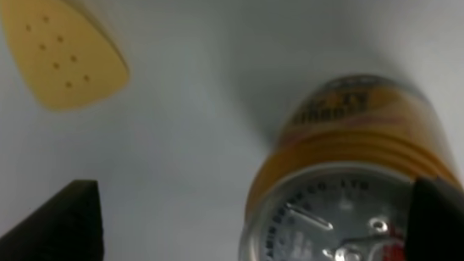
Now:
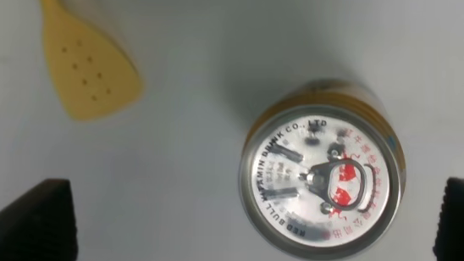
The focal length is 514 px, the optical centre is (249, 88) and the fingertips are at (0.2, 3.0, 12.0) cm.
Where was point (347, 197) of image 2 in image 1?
out of view
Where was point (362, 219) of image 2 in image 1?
out of view
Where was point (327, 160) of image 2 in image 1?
[367, 233]
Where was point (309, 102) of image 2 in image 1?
[344, 158]
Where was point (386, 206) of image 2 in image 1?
out of view
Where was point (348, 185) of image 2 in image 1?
out of view
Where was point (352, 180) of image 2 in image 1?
out of view
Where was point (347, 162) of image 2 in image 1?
[395, 241]
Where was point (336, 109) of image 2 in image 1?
[382, 171]
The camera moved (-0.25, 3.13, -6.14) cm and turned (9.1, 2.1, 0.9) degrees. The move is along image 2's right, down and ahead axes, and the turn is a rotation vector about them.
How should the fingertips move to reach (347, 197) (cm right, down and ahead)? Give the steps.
Match in image 1: out of view, so can't triangulate
Depth ≈ 18.7 cm
Right of the camera = (x - centre x) × depth / focal length = (347 - 249) × 18.7 / 514 = 3.6 cm
Down from the camera = (y - centre y) × depth / focal length = (197 - 88) × 18.7 / 514 = 4.0 cm
Offset = (right, down, depth) - fingertips = (3.6, 4.0, 18.7) - (0.2, 3.0, 12.0) = (3.4, 1.0, 6.7) cm
Between the fingers? no
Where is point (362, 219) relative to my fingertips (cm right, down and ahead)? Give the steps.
Match in image 1: out of view, so can't triangulate
Depth ≈ 18.6 cm
Right of the camera = (x - centre x) × depth / focal length = (362 - 249) × 18.6 / 514 = 4.1 cm
Down from the camera = (y - centre y) × depth / focal length = (219 - 88) × 18.6 / 514 = 4.7 cm
Offset = (right, down, depth) - fingertips = (4.1, 4.7, 18.6) - (0.2, 3.0, 12.0) = (3.9, 1.7, 6.6) cm
Between the fingers? no
